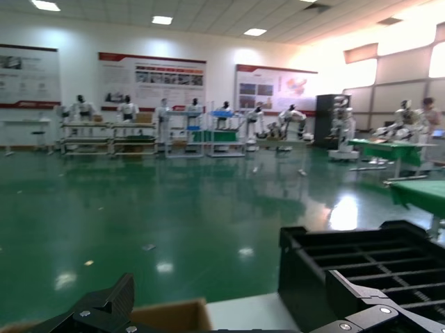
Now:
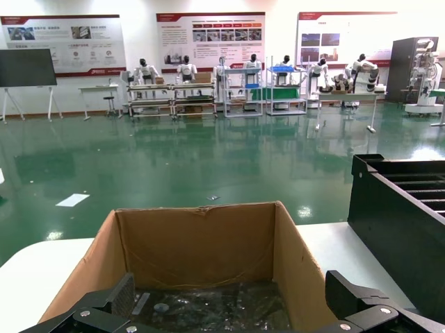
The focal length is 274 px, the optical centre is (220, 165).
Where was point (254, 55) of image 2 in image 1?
[195, 99]
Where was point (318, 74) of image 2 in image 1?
[254, 120]
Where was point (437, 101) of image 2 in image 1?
[353, 149]
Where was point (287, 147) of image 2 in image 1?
[227, 189]
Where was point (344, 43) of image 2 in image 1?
[277, 94]
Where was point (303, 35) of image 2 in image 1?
[241, 84]
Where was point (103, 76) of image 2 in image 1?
[33, 109]
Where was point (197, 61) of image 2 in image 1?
[139, 101]
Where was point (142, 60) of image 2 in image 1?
[79, 96]
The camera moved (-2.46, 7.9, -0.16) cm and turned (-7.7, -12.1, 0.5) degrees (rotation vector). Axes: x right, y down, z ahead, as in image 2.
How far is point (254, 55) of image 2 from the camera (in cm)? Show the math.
Same point in image 1: (195, 99)
Lens distortion: small
Without the rotation = (195, 99) rotated by (7.7, 12.1, -0.5) degrees = (253, 58)
Disparity in y = 58 − 55 = 3 px, too small to triangulate
Estimated depth ≈ 624.9 cm
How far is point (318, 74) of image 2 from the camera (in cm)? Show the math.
Same point in image 1: (254, 120)
Lens distortion: small
Without the rotation = (254, 120) rotated by (7.7, 12.1, -0.5) degrees = (317, 77)
Disparity in y = 77 − 74 = 3 px, too small to triangulate
Estimated depth ≈ 610.2 cm
